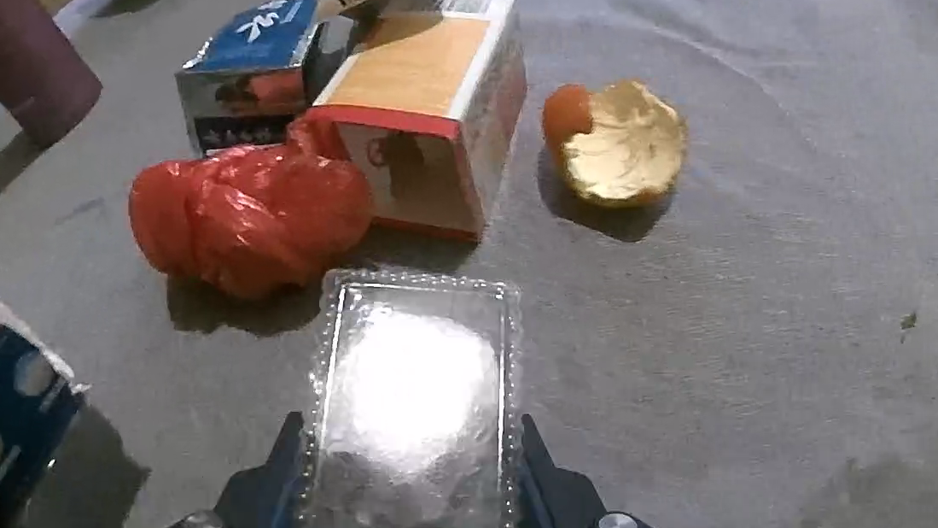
What horizontal direction, left or right, takes the small blue carton at (259,53) to the open orange-topped carton at (429,113) in this picture? right
Is the gripper opening of 2.7 in wide enough to fit around the red plastic bag at (250,215)? (yes/no) yes
From the open orange-topped carton at (429,113) to the red plastic bag at (250,215): what is the 3D move in camera-relative left/right, up/down and forward/back? [inches] A rough figure will do. Use signs: + is left and down and forward. (2, 1, 0)
Is the red plastic bag at (250,215) to the right of the orange peel or to the left of it, in the image? left
Image-space vertical direction of the red plastic bag at (250,215) relative to the small blue carton at (259,53): up or down? down
